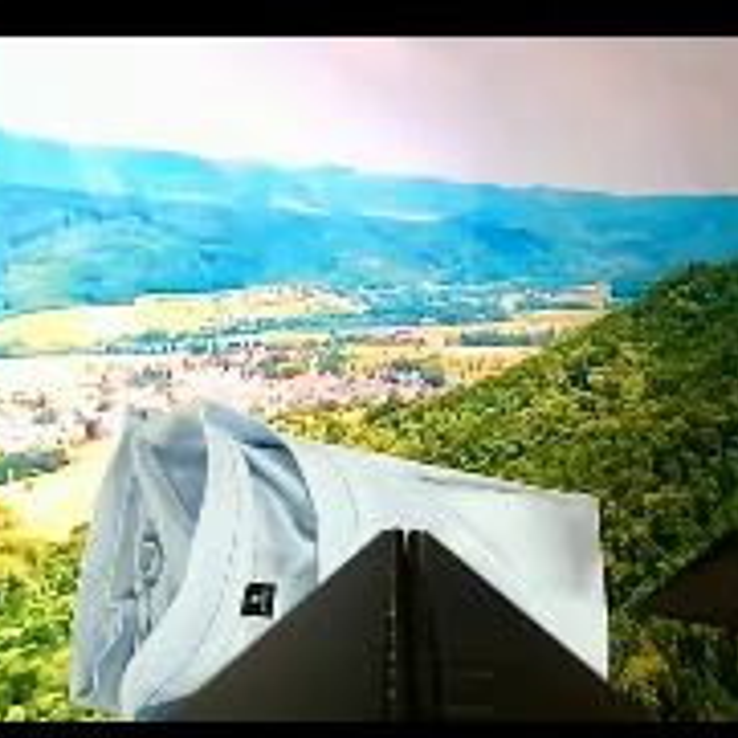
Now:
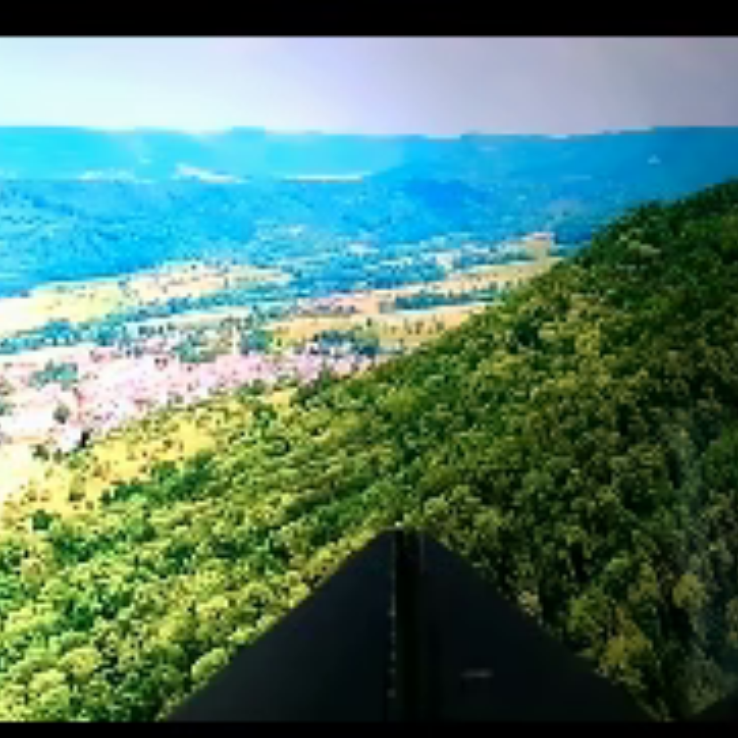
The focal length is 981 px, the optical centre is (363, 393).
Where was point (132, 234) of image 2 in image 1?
[227, 255]
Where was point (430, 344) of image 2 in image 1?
[489, 379]
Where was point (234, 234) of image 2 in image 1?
[318, 263]
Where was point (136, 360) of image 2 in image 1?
[224, 372]
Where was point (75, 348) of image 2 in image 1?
[170, 356]
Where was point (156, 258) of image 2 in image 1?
[247, 280]
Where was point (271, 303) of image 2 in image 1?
[347, 330]
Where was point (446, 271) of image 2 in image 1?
[509, 312]
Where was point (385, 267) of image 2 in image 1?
[453, 304]
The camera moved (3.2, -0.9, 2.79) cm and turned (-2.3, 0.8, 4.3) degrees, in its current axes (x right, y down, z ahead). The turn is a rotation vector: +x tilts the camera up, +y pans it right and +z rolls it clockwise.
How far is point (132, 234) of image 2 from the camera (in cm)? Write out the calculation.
In image 1: (227, 255)
Lens distortion: small
With the camera's turn undone = (227, 255) rotated by (2.3, -0.8, -4.3) degrees = (201, 226)
Shift in x = 201 - 132 = 69 px
Pixels from centre = 201 - 363 = -162 px
Depth = (focal length · move right - pixels from centre · move ahead) / shift = (981 · 3.2 - (-162) · 2.79) / 69 = (3139.2 - (-451.98)) / 69 = 3591.18 / 69 = 52.0 cm
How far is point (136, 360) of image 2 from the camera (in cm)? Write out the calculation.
In image 1: (224, 372)
Lens distortion: small
With the camera's turn undone = (224, 372) rotated by (2.3, -0.8, -4.3) degrees = (207, 344)
Shift in x = 207 - 136 = 71 px
Pixels from centre = 207 - 363 = -156 px
Depth = (focal length · move right - pixels from centre · move ahead) / shift = (981 · 3.2 - (-156) · 2.79) / 71 = (3139.2 - (-435.24)) / 71 = 3574.44 / 71 = 50.3 cm
